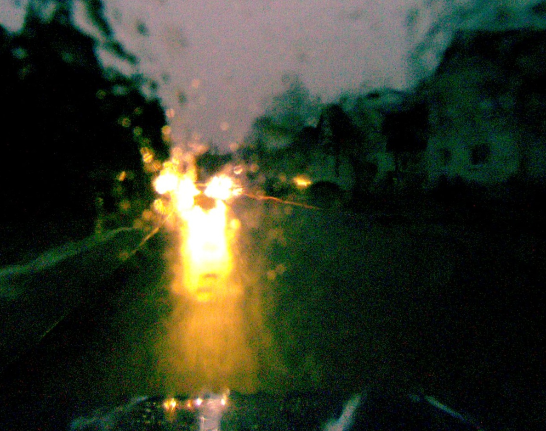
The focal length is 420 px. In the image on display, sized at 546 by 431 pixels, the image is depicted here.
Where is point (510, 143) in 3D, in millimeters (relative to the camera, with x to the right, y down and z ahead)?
(11621, -3624, 22432)

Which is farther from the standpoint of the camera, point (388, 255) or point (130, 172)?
point (130, 172)

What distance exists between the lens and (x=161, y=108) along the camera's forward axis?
68.8ft

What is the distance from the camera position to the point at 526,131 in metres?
21.9

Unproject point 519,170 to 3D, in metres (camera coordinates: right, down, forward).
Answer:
(11.73, -2.27, 22.01)

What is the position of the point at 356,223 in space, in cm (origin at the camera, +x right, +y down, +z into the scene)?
(317, 30, 1714)

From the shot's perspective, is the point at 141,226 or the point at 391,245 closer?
the point at 391,245

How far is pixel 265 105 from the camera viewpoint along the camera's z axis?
142 feet

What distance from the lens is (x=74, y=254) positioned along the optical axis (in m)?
8.57

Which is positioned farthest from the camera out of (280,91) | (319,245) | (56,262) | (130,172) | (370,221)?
(280,91)

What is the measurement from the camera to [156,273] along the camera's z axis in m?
7.44

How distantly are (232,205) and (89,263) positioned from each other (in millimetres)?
19943

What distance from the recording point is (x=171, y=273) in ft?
24.5

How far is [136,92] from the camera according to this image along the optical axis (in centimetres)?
2023

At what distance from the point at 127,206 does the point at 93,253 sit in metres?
11.2

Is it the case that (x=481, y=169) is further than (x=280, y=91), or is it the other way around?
(x=280, y=91)

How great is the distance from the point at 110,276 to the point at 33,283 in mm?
1277

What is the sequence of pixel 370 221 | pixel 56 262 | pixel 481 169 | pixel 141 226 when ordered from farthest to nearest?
pixel 481 169 → pixel 370 221 → pixel 141 226 → pixel 56 262

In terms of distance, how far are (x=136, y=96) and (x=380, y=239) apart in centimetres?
1459

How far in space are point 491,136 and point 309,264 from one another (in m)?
19.3

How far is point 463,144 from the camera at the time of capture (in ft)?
86.4

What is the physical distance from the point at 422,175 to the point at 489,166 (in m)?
11.1

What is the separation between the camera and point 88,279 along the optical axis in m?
6.93
